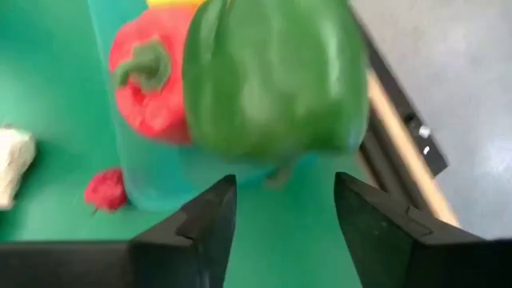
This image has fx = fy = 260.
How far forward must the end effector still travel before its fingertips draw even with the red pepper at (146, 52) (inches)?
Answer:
about 2.2 in
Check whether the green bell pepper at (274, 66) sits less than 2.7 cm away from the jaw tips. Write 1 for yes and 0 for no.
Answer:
0
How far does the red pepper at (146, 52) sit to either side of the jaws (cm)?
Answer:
left 7.1 cm
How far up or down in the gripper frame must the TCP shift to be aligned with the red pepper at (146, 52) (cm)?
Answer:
up 5.3 cm
